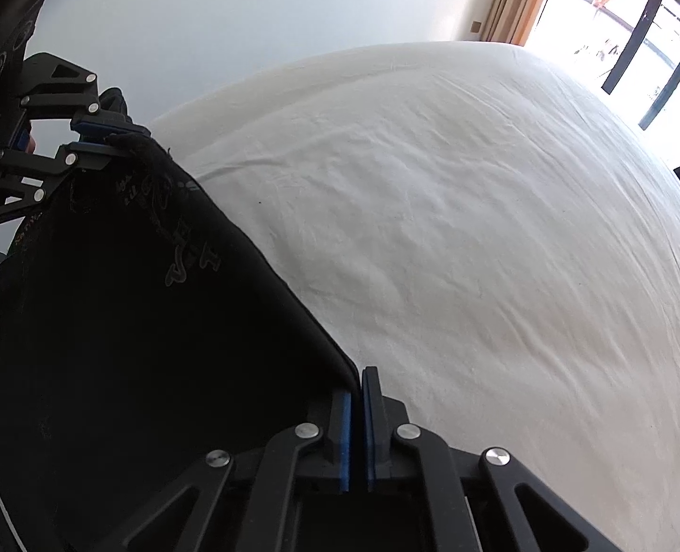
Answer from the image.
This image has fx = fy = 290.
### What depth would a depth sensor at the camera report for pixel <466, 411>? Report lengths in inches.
6.5 inches.

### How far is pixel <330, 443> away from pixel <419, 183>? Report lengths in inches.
8.9 inches.

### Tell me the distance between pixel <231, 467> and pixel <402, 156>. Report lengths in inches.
10.5 inches.

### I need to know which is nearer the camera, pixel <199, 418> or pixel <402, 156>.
Pixel <199, 418>.

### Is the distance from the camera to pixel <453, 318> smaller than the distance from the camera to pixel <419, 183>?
Yes.

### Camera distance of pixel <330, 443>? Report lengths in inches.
2.8 inches.

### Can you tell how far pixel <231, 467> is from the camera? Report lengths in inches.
2.3 inches.

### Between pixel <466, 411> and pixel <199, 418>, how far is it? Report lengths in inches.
6.7 inches.

